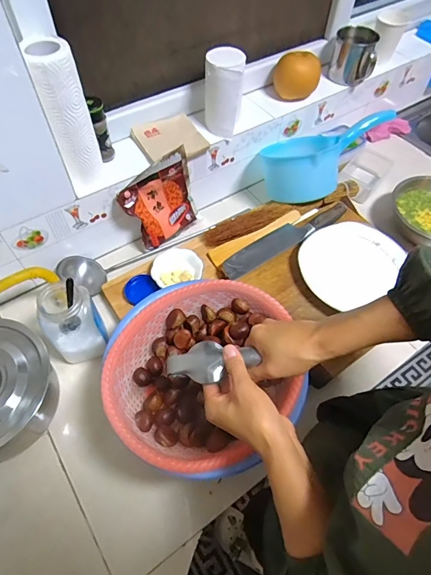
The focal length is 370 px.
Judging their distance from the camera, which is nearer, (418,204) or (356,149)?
(418,204)

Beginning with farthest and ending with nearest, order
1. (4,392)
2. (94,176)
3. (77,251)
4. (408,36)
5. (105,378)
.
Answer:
(408,36)
(77,251)
(94,176)
(4,392)
(105,378)

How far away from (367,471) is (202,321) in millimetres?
347

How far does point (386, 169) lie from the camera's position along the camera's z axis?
91.5cm

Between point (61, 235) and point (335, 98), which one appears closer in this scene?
point (61, 235)

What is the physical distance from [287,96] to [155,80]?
0.972ft

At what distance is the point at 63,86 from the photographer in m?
0.508

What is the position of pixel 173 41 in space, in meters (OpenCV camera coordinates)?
(-0.075, -0.441, 0.656)

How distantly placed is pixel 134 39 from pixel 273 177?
366 mm

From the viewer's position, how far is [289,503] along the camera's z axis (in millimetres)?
335

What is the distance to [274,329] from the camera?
42.1 centimetres

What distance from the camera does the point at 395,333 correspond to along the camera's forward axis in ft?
1.165

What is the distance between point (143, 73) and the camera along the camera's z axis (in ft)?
2.192

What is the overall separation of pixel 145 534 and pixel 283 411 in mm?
266

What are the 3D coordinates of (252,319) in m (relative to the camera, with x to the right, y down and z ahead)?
(0.057, 0.048, 0.559)

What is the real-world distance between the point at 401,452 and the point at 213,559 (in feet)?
3.547

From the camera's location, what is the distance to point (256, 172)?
85.6cm

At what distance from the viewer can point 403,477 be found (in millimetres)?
269

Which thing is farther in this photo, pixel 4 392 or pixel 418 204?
pixel 418 204

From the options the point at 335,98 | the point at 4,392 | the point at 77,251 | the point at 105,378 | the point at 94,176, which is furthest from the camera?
the point at 335,98

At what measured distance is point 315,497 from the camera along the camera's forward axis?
0.337 m

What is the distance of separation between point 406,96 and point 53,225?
978 millimetres

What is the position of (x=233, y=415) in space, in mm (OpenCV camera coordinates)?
(18, 132, 378)
